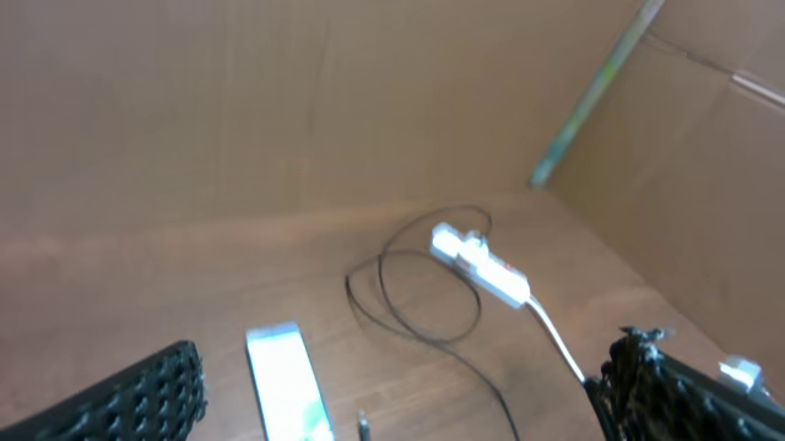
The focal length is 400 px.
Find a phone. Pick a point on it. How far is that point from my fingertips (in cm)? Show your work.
Where the fingertips would meet: at (389, 362), depth ≈ 9.5 cm
Phone: at (296, 420), depth ≈ 47.9 cm
Ahead = object depth - fingertip depth = 47.9 - 9.5 = 38.4 cm
Right of the fingertips ≈ -11.6 cm
Down from the fingertips ≈ 20.7 cm
Straight-line distance = sqrt(ahead^2 + right^2 + down^2) = sqrt(38.4^2 + (-11.6)^2 + 20.7^2) = 45.1 cm
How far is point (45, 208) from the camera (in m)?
0.554
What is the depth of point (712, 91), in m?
0.812
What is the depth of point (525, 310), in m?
0.750
